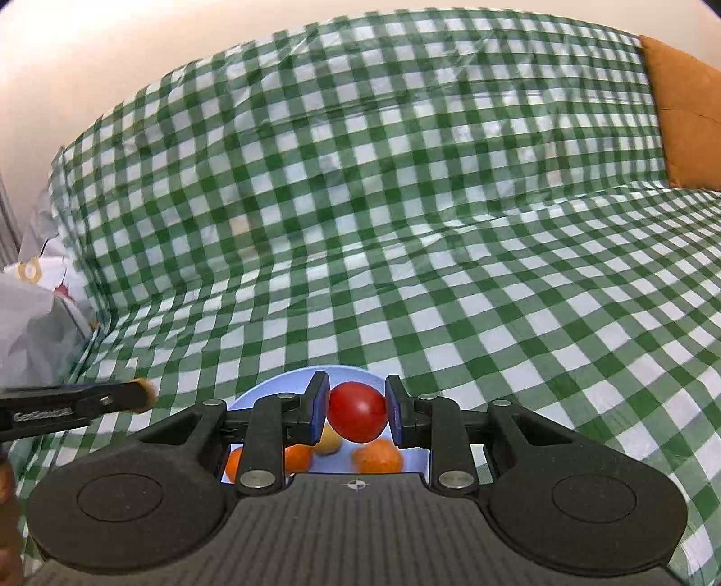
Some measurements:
In this image, the depth of point (x=487, y=91) is roughly 508mm.
From point (x=298, y=292) to point (x=593, y=189) it is 642mm.
In this image, the depth of point (x=298, y=292) is roughly 497mm.
